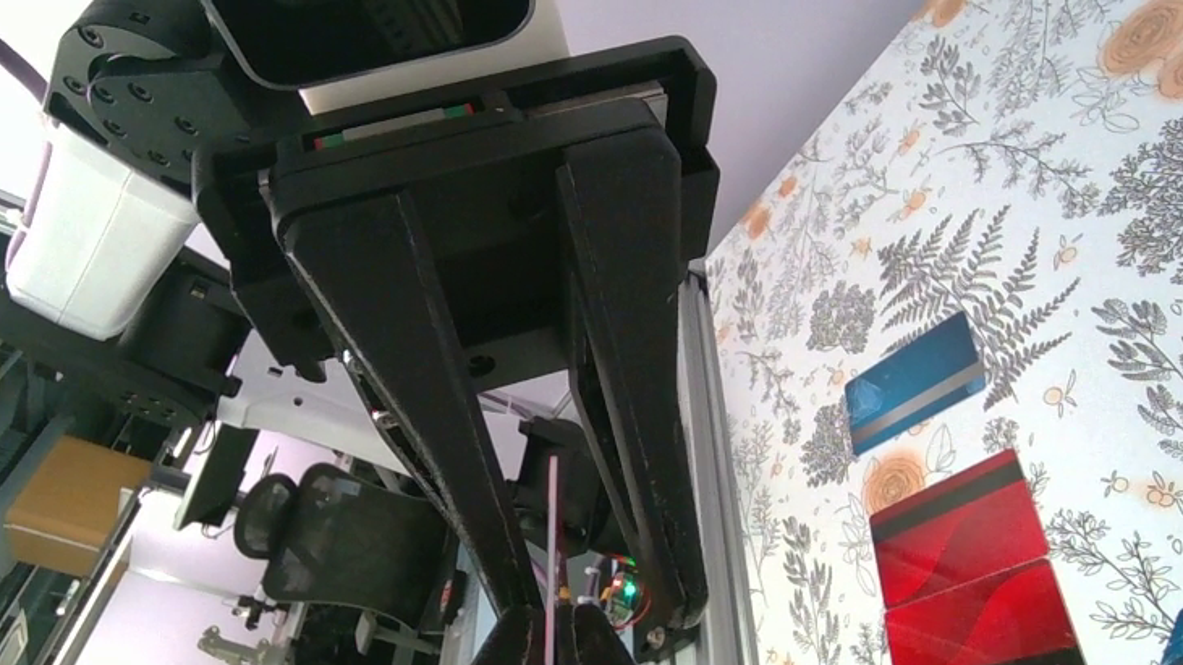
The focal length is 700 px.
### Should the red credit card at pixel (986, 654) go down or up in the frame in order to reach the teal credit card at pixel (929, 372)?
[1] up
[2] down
[1] up

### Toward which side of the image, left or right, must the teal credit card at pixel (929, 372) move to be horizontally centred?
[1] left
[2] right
[1] left

